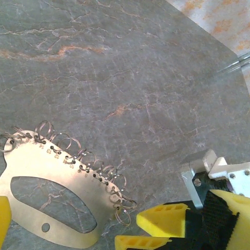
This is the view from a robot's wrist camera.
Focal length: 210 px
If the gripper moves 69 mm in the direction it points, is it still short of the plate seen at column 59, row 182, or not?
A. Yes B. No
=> A
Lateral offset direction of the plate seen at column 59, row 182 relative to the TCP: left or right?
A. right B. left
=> B
